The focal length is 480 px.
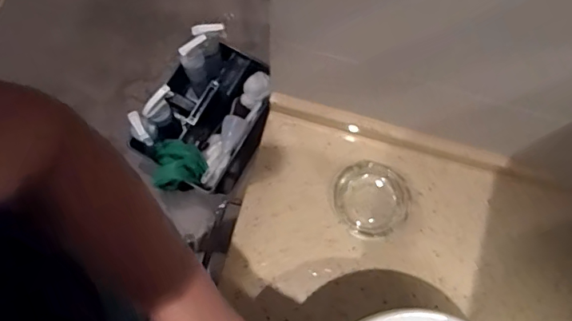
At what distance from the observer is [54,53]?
145.8 cm

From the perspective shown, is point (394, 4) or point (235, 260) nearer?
point (394, 4)

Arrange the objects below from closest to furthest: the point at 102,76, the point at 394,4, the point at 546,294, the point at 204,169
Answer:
1. the point at 394,4
2. the point at 546,294
3. the point at 204,169
4. the point at 102,76

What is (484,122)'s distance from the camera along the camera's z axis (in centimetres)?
56.6

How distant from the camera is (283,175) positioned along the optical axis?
695 mm

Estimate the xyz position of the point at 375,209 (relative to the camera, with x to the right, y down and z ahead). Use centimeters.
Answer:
(12.9, 7.1, 68.4)

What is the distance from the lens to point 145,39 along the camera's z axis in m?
1.494

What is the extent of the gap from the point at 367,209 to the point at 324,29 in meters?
0.285

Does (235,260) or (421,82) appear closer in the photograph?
(421,82)

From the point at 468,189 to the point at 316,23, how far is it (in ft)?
1.167

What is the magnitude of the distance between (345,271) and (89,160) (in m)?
0.430

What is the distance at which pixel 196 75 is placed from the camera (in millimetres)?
1378

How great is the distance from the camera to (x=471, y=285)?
26.31 inches

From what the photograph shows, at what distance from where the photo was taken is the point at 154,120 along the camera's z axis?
121.8cm

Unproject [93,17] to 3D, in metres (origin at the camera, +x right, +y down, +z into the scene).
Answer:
(-0.610, -0.455, 1.511)

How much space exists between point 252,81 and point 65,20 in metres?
0.650

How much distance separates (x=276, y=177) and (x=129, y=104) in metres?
0.899

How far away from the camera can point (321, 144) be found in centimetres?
70.5

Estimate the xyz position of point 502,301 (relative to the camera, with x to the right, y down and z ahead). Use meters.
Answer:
(0.302, 0.196, 0.663)

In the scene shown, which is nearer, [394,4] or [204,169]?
[394,4]

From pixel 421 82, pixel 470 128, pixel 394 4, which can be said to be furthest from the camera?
pixel 470 128

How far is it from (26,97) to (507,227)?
64.1cm

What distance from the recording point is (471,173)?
70.1cm
